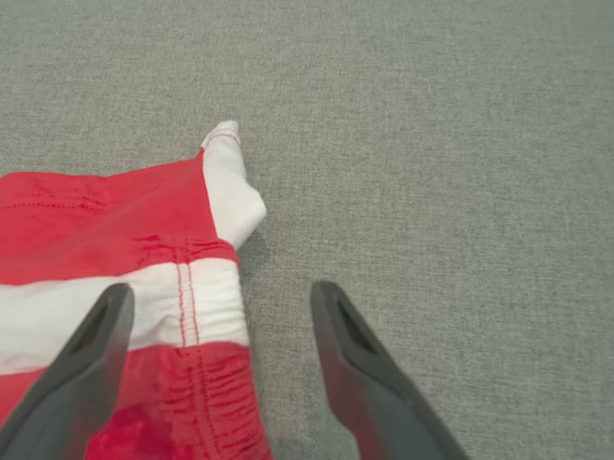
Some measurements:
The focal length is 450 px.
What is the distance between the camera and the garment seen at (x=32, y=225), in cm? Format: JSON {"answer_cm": 17.6}
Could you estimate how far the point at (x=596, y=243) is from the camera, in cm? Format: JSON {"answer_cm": 22.2}
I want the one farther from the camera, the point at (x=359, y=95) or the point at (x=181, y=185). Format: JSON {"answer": "point at (x=359, y=95)"}
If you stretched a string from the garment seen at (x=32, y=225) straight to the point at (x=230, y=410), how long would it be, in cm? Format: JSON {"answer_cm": 12.6}
